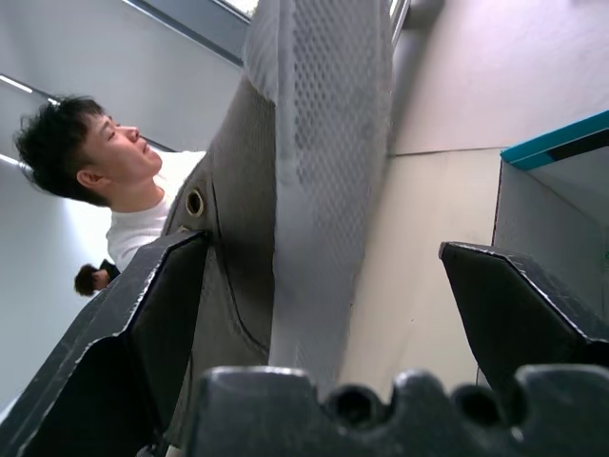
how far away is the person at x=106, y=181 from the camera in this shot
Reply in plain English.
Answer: Somewhere near 0.828 metres.
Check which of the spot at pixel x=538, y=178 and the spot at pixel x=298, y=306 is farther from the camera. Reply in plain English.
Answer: The spot at pixel x=538, y=178, by depth.
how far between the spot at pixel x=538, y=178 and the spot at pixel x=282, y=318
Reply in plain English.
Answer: Straight line: 0.166 metres.
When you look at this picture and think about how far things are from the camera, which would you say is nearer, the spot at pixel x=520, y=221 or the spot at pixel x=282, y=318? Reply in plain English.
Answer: The spot at pixel x=282, y=318, I think.
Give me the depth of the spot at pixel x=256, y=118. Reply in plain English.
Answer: Approximately 0.082 metres.
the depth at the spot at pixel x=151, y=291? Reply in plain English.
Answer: 0.065 metres.
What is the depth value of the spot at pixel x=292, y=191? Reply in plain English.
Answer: Its depth is about 0.076 metres.
